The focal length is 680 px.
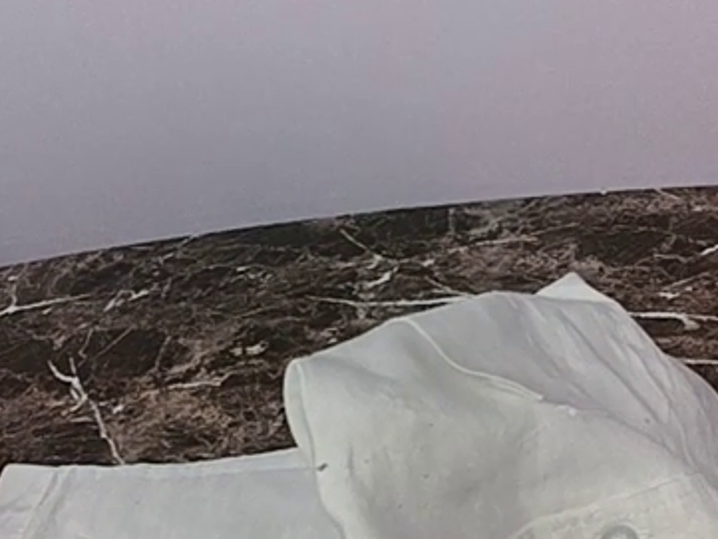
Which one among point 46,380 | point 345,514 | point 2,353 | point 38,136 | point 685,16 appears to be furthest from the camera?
point 38,136

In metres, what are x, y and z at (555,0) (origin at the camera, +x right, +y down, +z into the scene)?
(0.143, -0.202, 0.467)

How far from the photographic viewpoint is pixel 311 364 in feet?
0.547

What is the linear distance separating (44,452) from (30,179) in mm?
319

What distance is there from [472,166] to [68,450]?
385 millimetres

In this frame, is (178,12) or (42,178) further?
(42,178)

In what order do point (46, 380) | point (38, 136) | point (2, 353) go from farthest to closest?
point (38, 136), point (2, 353), point (46, 380)

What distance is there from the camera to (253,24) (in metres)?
0.517

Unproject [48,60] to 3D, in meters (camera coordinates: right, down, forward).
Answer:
(-0.280, -0.194, 0.558)

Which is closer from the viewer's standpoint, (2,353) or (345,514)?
(345,514)

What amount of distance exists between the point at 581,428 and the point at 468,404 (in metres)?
0.034

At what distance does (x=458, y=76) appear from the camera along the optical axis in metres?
0.516

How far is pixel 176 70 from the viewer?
55.0 centimetres

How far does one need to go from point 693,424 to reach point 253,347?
1.043 feet

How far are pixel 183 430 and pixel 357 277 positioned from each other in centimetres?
17.7

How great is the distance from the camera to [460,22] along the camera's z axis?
49.1cm

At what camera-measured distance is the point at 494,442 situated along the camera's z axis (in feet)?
0.537

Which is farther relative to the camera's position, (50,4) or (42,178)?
(42,178)

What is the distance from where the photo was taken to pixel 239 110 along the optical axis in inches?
22.17

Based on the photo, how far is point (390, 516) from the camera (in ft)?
0.488

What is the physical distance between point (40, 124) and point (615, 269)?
525 mm

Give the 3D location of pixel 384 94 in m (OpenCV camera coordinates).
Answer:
(0.020, -0.141, 0.536)

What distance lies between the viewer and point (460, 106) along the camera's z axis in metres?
0.530
